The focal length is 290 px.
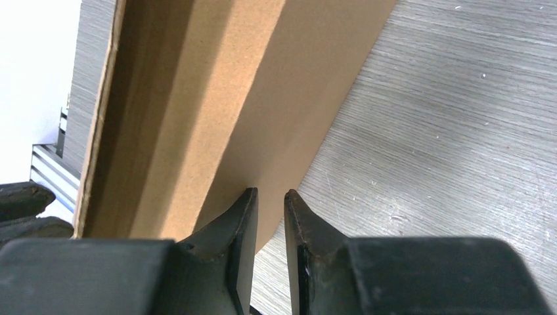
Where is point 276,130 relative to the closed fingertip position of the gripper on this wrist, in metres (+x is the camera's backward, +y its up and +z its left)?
(-0.003, 0.034, -0.004)

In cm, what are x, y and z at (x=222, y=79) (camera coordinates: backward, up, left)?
(-11.4, 3.3, 2.1)

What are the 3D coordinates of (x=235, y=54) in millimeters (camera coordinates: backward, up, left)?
(-110, 41, 15)

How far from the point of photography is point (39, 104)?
49.7 centimetres

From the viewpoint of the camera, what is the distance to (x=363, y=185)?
0.26 m

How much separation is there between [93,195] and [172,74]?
6.2 cm

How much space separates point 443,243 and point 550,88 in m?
0.23

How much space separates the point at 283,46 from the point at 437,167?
0.586 ft

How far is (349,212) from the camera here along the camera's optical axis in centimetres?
26.5

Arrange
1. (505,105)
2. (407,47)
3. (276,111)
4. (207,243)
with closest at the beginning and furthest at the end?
(207,243), (276,111), (505,105), (407,47)

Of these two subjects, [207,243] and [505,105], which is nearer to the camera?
[207,243]

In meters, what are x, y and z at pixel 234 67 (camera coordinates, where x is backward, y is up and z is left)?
(-0.111, 0.037, 0.016)

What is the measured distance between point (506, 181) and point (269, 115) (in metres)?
0.19

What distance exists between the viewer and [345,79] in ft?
0.72

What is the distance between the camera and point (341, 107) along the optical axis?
25.6cm

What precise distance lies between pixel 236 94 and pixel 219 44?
0.86 inches

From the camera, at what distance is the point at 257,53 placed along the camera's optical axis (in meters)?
0.10

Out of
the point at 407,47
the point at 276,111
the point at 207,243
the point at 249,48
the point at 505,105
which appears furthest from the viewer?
the point at 407,47

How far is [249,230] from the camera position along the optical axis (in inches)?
4.30

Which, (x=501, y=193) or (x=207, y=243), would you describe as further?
(x=501, y=193)

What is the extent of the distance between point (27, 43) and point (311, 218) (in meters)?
0.57

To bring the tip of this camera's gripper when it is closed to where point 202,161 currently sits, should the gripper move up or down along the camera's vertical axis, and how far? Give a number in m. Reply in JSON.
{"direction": "up", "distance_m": 0.018}

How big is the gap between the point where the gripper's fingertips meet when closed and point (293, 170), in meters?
0.08

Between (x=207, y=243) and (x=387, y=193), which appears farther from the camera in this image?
(x=387, y=193)

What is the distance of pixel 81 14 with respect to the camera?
419 mm

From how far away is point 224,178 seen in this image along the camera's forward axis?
0.13 m

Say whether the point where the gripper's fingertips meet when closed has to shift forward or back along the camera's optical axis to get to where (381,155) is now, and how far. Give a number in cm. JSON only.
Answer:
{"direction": "forward", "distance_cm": 9.6}
